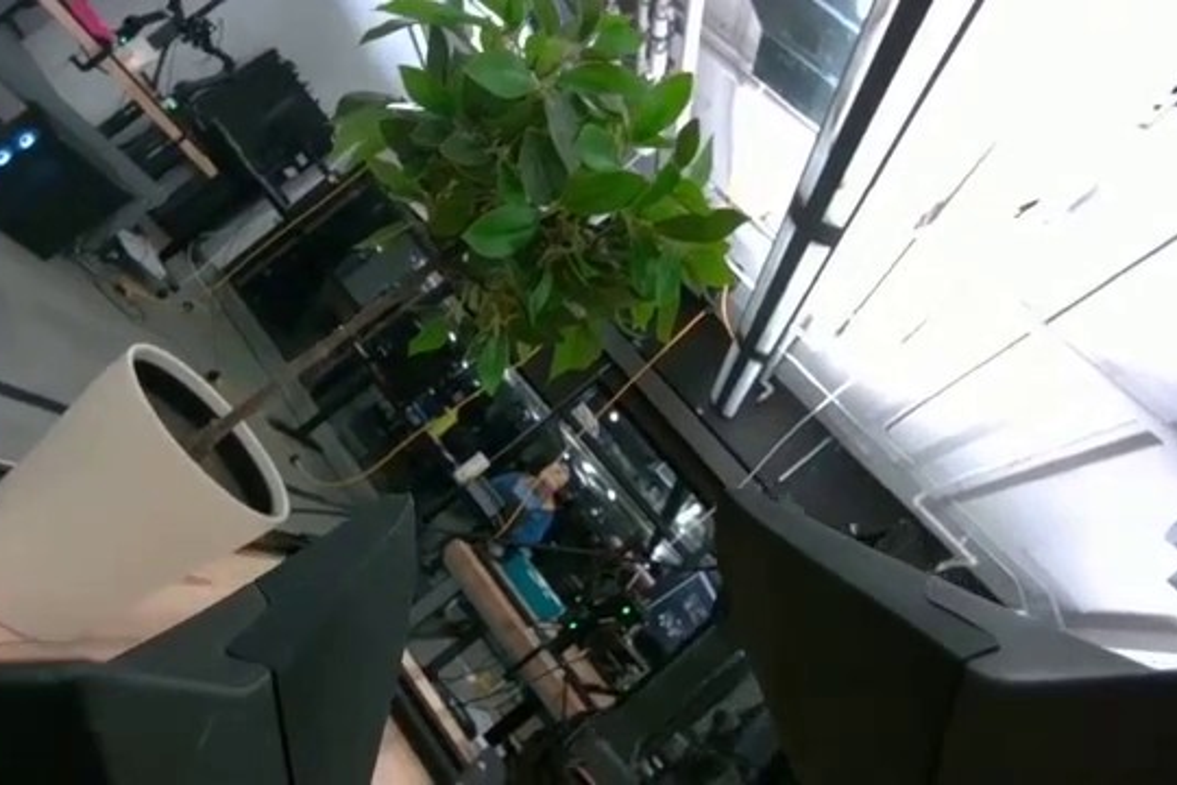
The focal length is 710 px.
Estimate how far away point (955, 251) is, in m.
3.10
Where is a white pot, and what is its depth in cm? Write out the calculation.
Location: (105, 515)
Opposite edges: (46, 435), (169, 583)
Size in pixels = sqrt((169 - 46)^2 + (583 - 435)^2) = 192 px
Actual size: about 10.5 cm
Depth = focal length * actual size / size in pixels = 710 * 10.5 / 192 = 38.8 cm
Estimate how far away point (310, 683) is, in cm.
6.5
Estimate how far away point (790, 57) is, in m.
2.97
